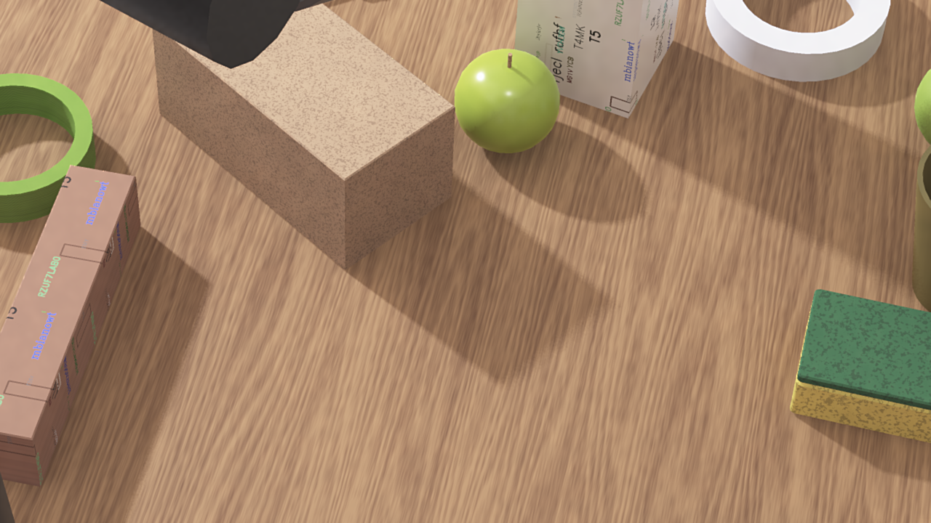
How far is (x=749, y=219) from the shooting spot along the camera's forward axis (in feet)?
4.651

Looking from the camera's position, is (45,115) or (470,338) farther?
(45,115)

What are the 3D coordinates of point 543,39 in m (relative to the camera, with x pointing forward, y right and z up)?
(1.448, 0.046, 0.131)

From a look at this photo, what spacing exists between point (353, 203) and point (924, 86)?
13.69 inches

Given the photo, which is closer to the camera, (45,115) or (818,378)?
(818,378)

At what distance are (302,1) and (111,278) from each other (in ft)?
1.470

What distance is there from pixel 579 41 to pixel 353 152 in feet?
0.578

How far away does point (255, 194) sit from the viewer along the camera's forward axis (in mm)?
1416

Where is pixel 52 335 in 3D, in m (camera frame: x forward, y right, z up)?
(1.291, -0.217, -0.039)

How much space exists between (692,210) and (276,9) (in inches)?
22.88

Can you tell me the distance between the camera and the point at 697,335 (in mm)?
1361

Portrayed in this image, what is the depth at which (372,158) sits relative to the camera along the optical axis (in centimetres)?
133.4

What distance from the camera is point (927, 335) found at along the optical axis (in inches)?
52.07

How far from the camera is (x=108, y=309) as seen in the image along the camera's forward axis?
4.451 feet

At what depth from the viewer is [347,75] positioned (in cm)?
137.4

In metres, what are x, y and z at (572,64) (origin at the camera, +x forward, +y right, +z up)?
(1.452, 0.063, 0.117)

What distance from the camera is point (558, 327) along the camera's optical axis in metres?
1.362

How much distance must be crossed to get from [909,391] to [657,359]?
14.0cm

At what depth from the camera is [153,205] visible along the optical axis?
1.409 m

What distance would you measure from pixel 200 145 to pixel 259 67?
83 millimetres
